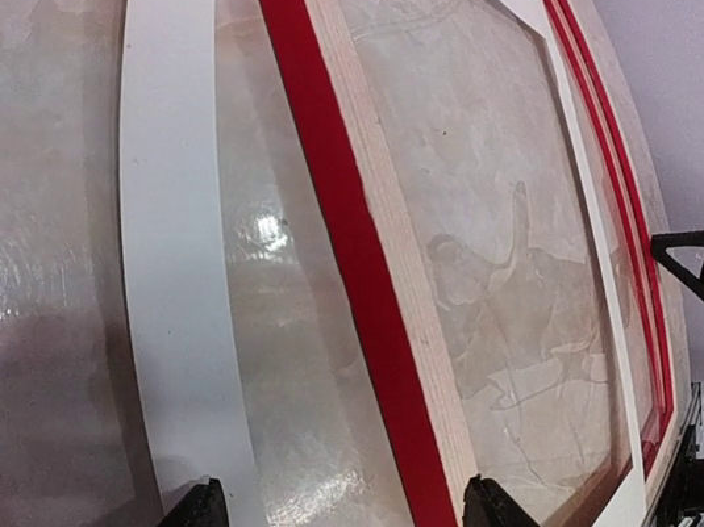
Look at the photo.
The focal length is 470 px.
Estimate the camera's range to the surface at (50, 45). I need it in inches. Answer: 3.6 inches.
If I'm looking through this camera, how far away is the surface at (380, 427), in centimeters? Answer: 14.1 centimeters.
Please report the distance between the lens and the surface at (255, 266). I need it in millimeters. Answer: 123 millimeters.
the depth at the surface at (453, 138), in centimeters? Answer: 19.6 centimeters.
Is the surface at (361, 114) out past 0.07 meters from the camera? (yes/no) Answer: Yes.
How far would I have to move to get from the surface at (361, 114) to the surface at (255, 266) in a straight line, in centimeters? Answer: 5.9 centimeters.
